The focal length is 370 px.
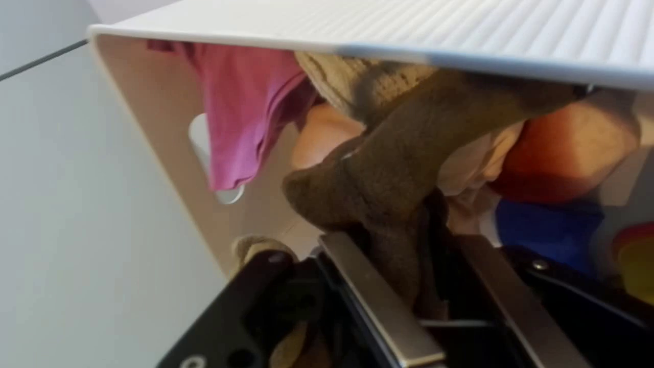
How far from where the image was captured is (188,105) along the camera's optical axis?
0.28 meters

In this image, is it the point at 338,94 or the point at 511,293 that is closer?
the point at 511,293

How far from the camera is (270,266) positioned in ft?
0.36

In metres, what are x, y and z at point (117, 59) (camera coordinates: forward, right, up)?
(0.236, -0.133, 0.080)

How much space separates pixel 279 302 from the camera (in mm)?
107

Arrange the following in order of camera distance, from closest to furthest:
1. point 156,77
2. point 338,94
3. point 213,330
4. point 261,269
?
point 213,330
point 261,269
point 338,94
point 156,77

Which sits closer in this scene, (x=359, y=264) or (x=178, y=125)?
(x=359, y=264)

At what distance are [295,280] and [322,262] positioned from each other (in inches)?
0.44

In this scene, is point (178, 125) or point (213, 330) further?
point (178, 125)

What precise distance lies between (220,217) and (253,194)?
0.04 metres

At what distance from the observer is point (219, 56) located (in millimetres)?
201

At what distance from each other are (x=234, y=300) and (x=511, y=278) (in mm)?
72

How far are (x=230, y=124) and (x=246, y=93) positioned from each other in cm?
1.9

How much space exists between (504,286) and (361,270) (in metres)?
0.04

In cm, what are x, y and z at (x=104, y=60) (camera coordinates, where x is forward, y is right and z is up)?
(23.1, -13.8, 7.7)

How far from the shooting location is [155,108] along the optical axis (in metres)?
0.26

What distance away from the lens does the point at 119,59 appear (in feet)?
0.78

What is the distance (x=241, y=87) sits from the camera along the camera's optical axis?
204mm

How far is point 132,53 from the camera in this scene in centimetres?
24.2

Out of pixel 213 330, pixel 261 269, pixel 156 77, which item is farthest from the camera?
pixel 156 77

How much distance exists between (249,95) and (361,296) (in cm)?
14.3

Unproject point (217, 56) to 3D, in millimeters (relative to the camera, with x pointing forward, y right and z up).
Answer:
(202, -60, 69)

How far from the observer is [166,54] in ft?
0.85
